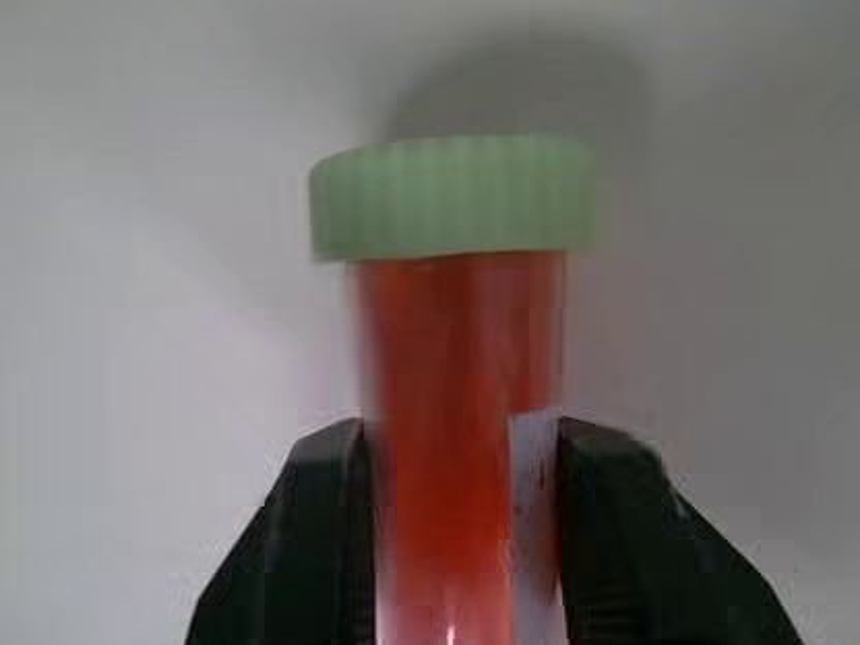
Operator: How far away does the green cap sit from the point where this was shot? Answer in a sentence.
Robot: Its depth is about 7.9 cm.
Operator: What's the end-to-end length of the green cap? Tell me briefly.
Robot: close to 3.0 cm
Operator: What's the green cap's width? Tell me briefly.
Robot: Approximately 1.1 cm.
